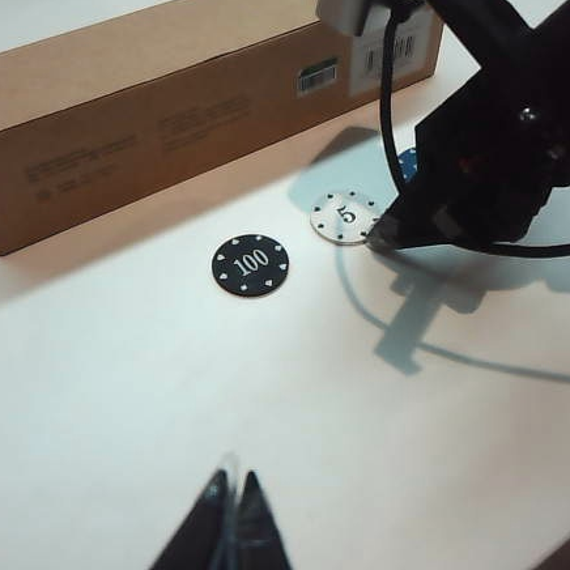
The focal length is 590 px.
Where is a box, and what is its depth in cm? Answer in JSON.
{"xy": [54, 131], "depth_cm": 27.0}
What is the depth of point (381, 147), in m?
0.35
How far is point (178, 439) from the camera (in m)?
0.24
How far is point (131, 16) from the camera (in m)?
0.32
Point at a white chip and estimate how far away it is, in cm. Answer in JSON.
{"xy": [345, 216], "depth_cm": 31.6}
